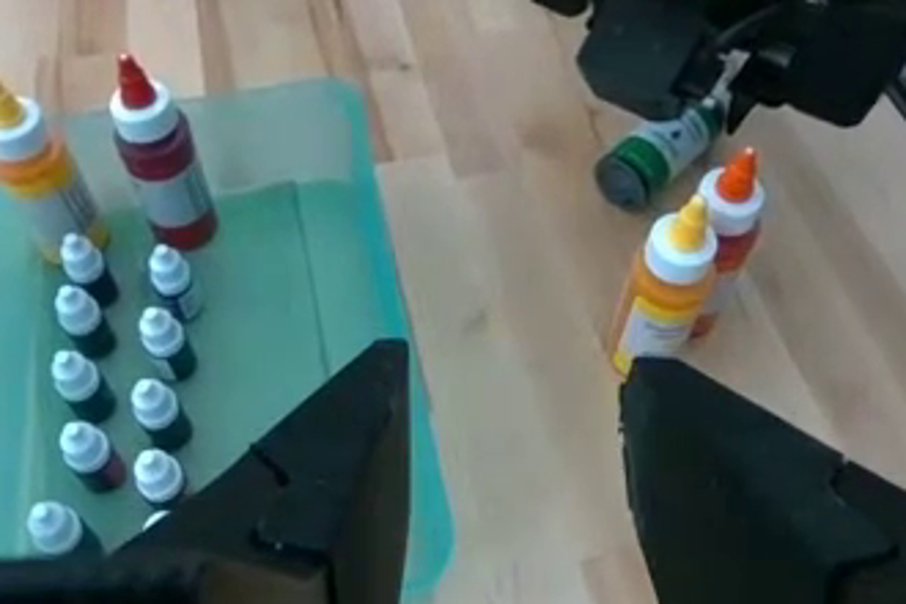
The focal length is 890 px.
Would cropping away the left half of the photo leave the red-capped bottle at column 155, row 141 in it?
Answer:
no
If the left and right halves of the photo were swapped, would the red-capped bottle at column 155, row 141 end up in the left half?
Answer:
no
